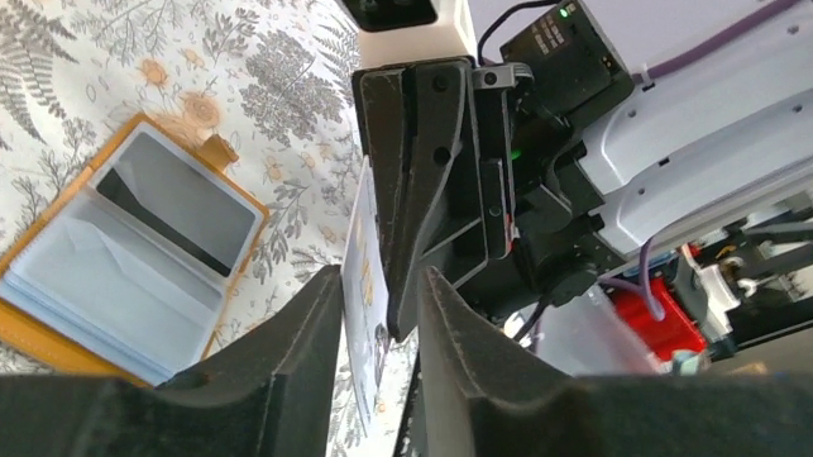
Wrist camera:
Prompt: Looking at a transparency of this image from its reverse side, is the grey card @ (176,200) to the right or left?
Response: right

Prompt: If every pixel's x were replaced by width minus x, which side would the orange-tan card holder @ (122,257) land on, right or left?
Response: right

Prompt: Which gripper side, right or left, should face the grey card @ (176,200) for a sideways push, as the camera sees it?
Response: left

